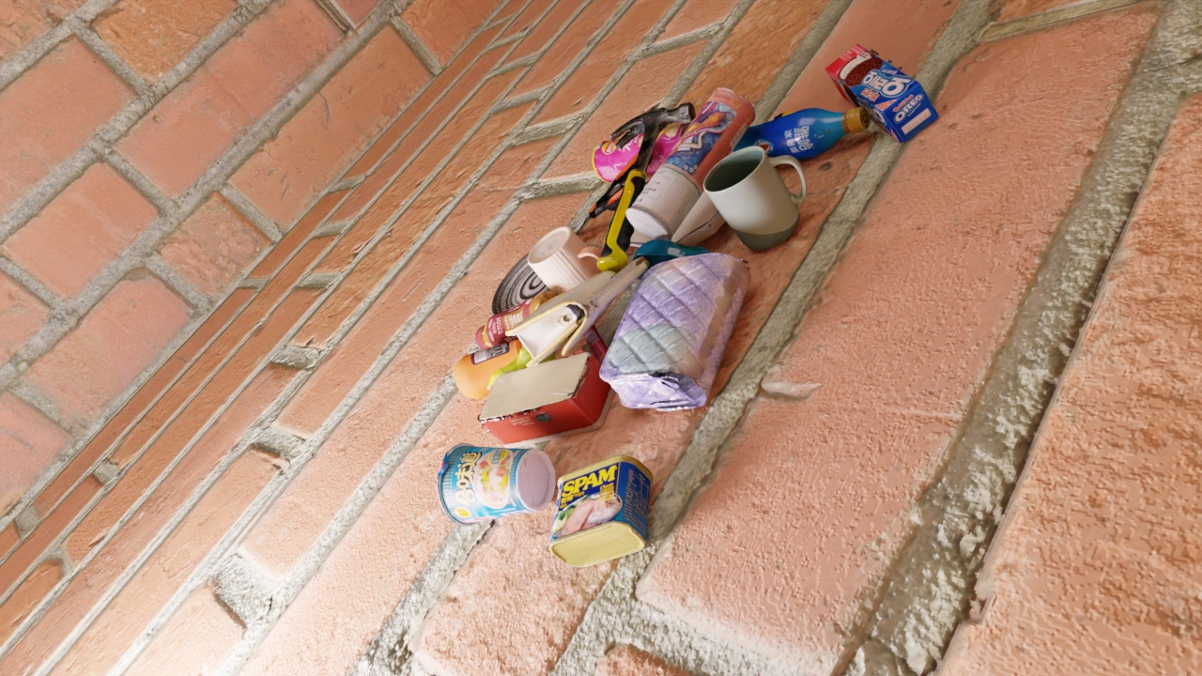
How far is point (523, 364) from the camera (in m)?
1.152
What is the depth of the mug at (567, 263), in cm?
122.6
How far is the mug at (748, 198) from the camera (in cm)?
105.2
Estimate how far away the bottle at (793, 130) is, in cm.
115.9
